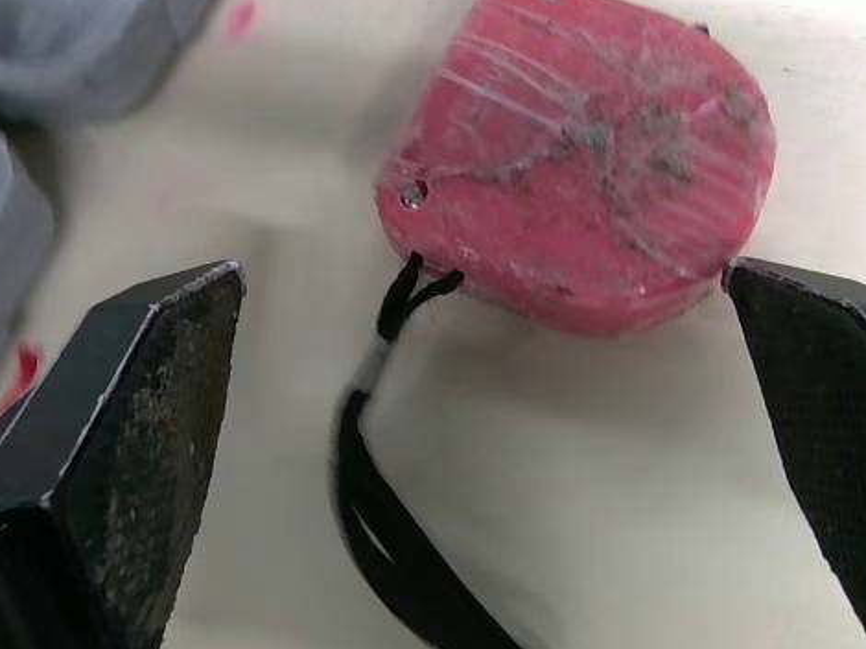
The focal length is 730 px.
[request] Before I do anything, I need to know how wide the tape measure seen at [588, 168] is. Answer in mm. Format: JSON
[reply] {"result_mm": 54}
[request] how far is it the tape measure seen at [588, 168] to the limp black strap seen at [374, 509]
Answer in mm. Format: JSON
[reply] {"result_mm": 59}
